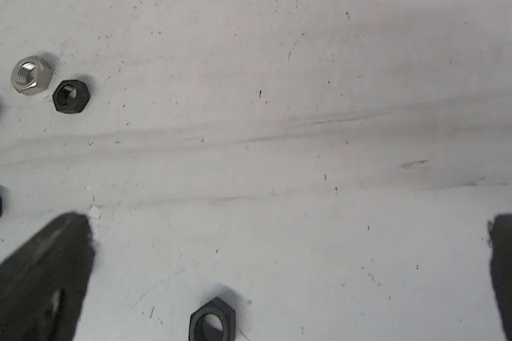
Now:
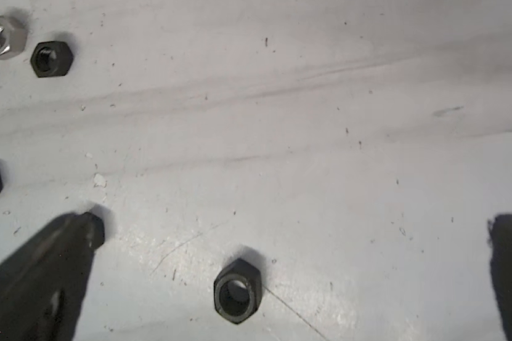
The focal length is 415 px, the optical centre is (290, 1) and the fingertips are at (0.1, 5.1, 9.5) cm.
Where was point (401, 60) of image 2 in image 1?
[374, 116]
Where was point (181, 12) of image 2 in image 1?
[189, 64]
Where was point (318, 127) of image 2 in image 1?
[299, 172]
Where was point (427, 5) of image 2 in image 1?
[398, 71]
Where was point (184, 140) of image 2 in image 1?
[178, 178]
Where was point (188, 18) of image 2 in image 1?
[195, 70]
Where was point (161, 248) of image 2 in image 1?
[143, 283]
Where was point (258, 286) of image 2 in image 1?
[232, 326]
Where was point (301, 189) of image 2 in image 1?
[280, 231]
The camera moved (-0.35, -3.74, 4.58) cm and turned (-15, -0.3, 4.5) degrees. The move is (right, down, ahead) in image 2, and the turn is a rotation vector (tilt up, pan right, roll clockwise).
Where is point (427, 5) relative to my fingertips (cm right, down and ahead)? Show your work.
Match in image 1: (398, 71)
Lens distortion: small, but non-square pixels can throw off triangulation
Depth by eye ≈ 23.2 cm
Right of the camera = (x − centre x) × depth ÷ focal length = (427 − 290) × 23.2 ÷ 415 = 7.7 cm
Down from the camera = (y − centre y) × depth ÷ focal length = (5 − 1) × 23.2 ÷ 415 = 0.2 cm
From the fingertips = (right, down, depth) − fingertips = (7.7, 0.2, 23.2) − (0.1, 5.1, 9.5) = (7.6, -4.9, 13.7) cm
Is that point where the fingertips would close? no
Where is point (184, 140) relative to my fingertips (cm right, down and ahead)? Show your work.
Match in image 1: (178, 178)
Lens distortion: small
Without the rotation = (178, 178) rotated by (15, 0.3, -4.5) degrees = (198, 67)
Parallax in y = 67 − 140 = -73 px
Pixels from centre = 67 − 1 = 66 px
Depth = (focal length × move down − pixels from centre × move ahead) ÷ parallax = (415 × (-3.74) − 66 × 4.58) ÷ (-73) = (-1552.1 − 302.28) ÷ (-73) = -1854.38 ÷ (-73) = 25.4 cm
Right of the camera ≈ -6.5 cm
Down from the camera ≈ 7.9 cm
From the fingertips = (right, down, depth) − fingertips = (-6.5, 7.9, 25.4) − (0.1, 5.1, 9.5) = (-6.6, 2.8, 15.9) cm
Is that point where the fingertips would close? no
